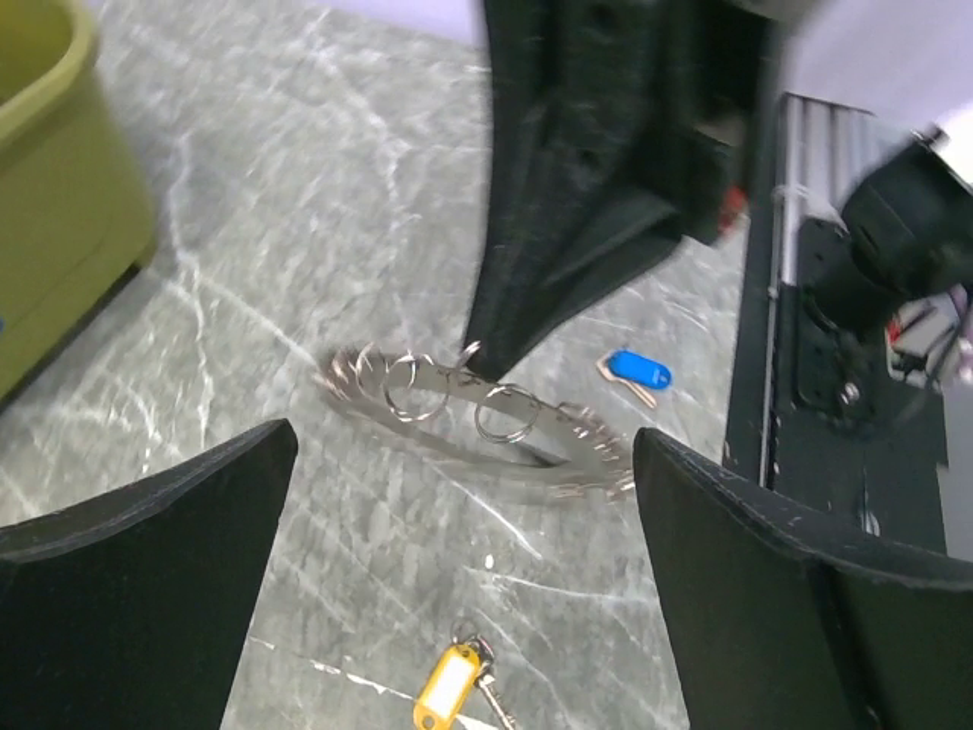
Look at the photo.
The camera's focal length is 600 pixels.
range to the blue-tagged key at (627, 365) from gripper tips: 311 millimetres
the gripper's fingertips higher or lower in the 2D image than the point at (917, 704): higher
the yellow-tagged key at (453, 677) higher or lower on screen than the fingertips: lower
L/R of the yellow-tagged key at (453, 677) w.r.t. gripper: left
